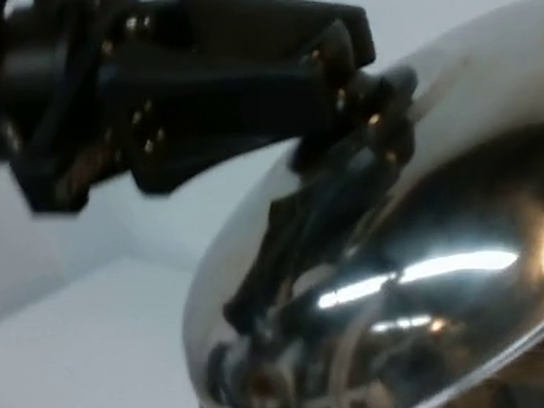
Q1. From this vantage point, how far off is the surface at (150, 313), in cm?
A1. 108.2 cm

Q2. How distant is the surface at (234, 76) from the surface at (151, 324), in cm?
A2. 80.2 cm

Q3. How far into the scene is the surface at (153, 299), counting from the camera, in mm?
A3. 1120 mm

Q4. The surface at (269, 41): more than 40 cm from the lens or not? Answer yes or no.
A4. No

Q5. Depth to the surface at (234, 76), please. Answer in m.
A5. 0.284 m

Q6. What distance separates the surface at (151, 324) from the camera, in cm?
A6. 105.1 cm

